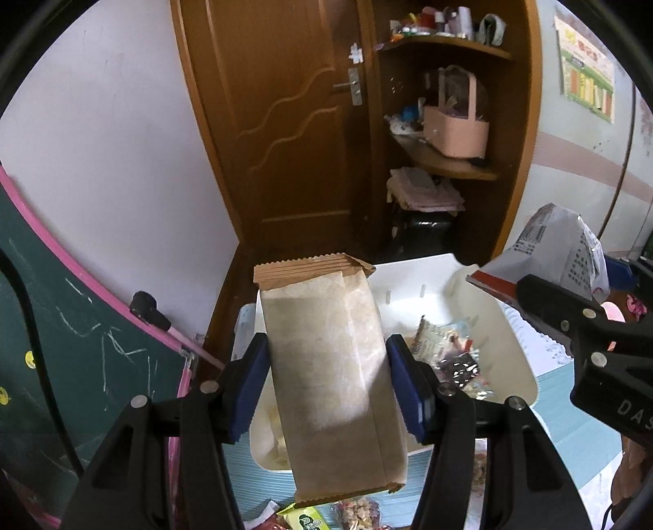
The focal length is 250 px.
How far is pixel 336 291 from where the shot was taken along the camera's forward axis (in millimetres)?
117

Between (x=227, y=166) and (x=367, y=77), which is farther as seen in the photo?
(x=227, y=166)

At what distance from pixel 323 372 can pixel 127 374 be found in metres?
0.47

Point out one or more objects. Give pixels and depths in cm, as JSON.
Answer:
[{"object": "white bin", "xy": [495, 340], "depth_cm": 26.8}, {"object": "brown paper bag", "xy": [331, 367], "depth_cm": 10.2}]

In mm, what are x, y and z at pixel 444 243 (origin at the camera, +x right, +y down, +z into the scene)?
(543, -152, 1044)

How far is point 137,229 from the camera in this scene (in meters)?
0.67

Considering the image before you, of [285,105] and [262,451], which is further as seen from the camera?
[285,105]

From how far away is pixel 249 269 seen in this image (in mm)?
1470

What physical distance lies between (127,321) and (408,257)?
1108mm

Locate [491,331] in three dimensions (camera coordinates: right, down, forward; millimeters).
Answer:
(224, 74, 279)

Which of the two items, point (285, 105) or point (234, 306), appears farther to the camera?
point (234, 306)

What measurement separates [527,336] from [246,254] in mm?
1534

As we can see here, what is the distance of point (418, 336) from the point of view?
0.973ft

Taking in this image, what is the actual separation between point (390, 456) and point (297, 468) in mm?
40

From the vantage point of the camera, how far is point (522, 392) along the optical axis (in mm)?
199

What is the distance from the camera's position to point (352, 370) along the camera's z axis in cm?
10.2

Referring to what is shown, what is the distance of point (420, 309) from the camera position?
381mm

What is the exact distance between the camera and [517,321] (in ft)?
1.08
